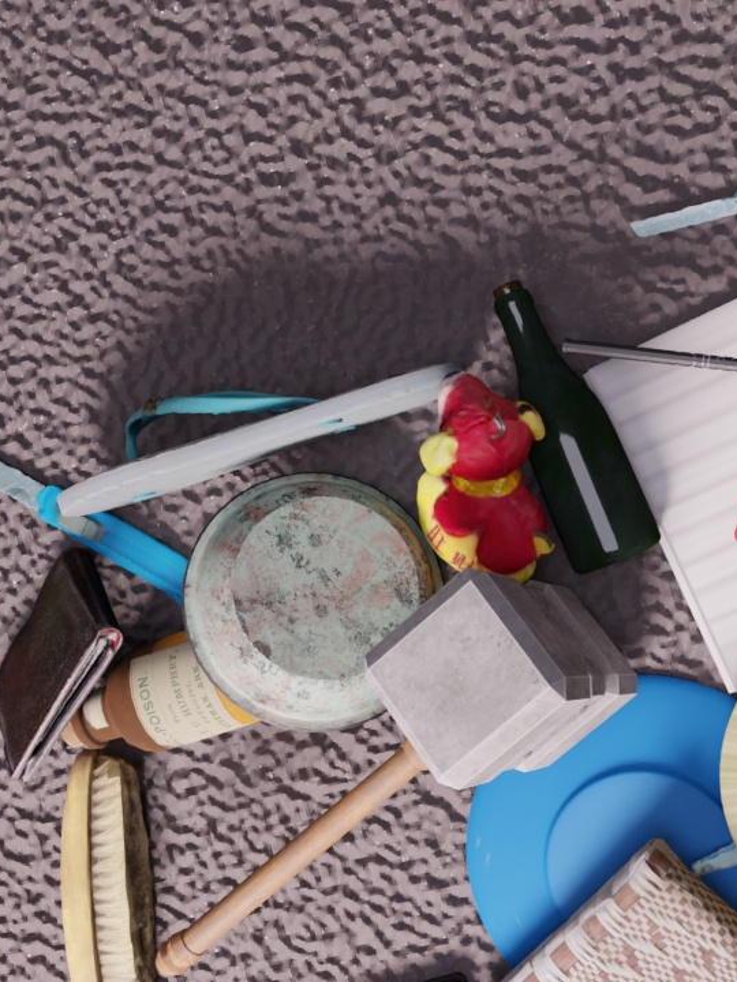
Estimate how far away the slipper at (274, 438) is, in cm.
74.5
